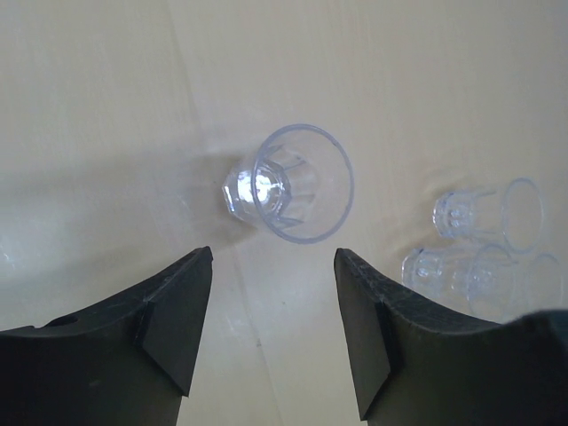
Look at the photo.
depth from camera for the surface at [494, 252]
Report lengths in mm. About 380 mm from the camera.
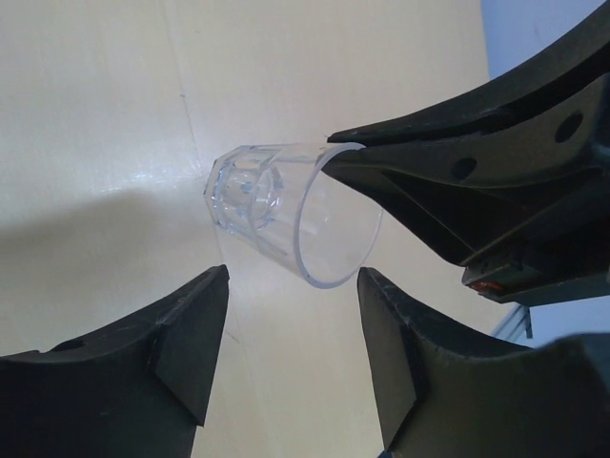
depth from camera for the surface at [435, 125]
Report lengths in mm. About 132 mm from the camera.
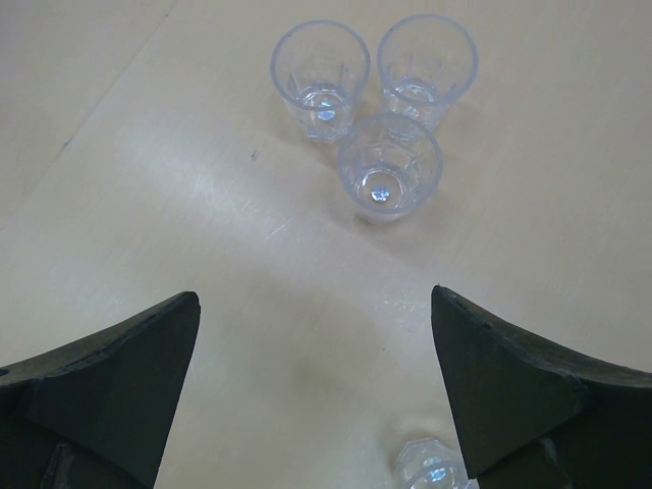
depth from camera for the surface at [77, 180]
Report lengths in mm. About 323 mm from the camera.
